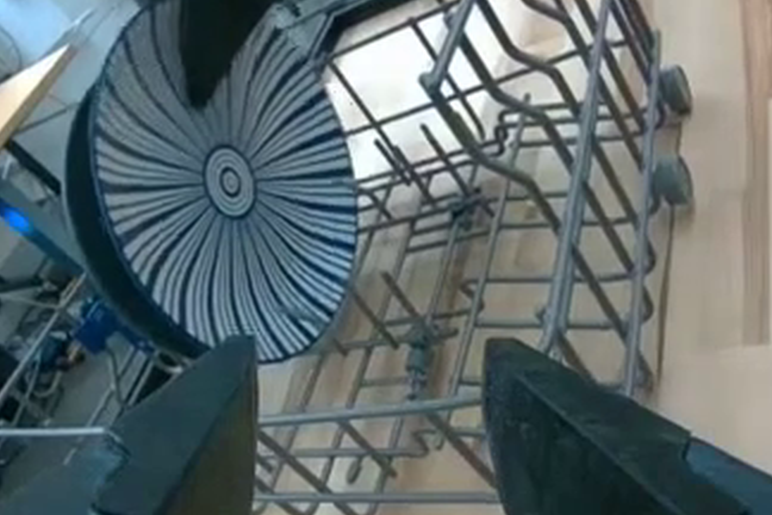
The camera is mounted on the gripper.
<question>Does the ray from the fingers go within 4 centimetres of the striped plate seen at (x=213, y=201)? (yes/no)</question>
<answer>No</answer>
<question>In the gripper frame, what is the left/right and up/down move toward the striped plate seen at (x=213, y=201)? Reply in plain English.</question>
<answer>The gripper should go 6.1 centimetres to the left and 7.4 centimetres down.</answer>
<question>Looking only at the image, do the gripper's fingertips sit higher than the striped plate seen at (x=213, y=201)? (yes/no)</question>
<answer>No.</answer>
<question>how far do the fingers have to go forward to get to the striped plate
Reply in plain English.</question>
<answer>I'd say 31.4 centimetres.</answer>
